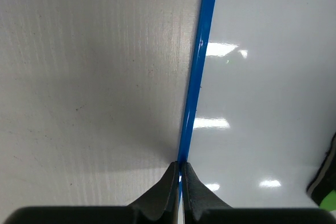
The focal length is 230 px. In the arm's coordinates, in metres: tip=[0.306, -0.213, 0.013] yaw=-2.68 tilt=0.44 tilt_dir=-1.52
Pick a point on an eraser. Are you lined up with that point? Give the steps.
Eraser: pixel (332, 166)
Where the gripper would land: (179, 163)
Error right in the image ~ 0.115 m
Error up in the image ~ -0.010 m
Image right, in the arm's axes = (cos(yaw), sin(yaw)) = (cos(-2.68), sin(-2.68)) = (-0.895, -0.445)
Image up, in the arm's axes = (-sin(yaw), cos(yaw)) = (0.445, -0.895)
Move = error right * image right + error up * image up = 0.115 * (-0.895, -0.445) + (-0.010) * (0.445, -0.895) = (-0.107, -0.042) m
New position = tip + move = (0.306, -0.213) + (-0.107, -0.042) = (0.199, -0.255) m
Length of the move = sqrt((-0.107)**2 + (-0.042)**2) = 0.115 m
Lined up (within 0.02 m)? 0.115 >= 0.02, so no
